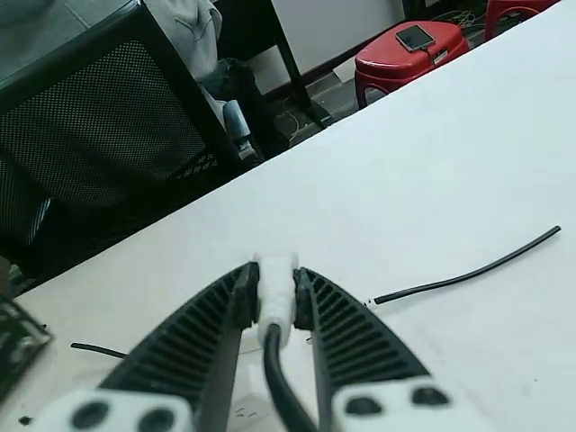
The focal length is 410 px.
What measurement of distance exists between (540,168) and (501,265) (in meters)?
0.089

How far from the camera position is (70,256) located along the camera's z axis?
0.604 metres

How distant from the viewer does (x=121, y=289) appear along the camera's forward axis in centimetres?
39.0

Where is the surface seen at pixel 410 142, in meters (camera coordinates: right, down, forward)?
(0.115, -0.061, 0.369)

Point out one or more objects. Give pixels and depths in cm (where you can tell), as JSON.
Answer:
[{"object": "white plug", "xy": [274, 301], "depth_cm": 12.3}, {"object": "loose wire", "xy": [470, 276]}]

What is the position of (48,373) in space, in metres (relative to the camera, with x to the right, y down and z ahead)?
(-0.204, 0.141, 0.356)

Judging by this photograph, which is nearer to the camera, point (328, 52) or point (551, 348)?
point (551, 348)

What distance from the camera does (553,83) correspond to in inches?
13.92

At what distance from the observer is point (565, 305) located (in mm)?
231

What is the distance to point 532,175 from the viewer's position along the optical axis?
0.979ft

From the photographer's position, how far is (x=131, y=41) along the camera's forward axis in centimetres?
43.4

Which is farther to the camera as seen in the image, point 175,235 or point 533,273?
point 175,235

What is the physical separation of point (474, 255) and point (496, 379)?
0.270ft

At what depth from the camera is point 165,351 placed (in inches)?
3.65

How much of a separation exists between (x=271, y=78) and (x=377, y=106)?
2.624ft

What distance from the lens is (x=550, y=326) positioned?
0.227 m

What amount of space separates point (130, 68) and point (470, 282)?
1.319 feet

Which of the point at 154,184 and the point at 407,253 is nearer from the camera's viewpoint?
the point at 407,253
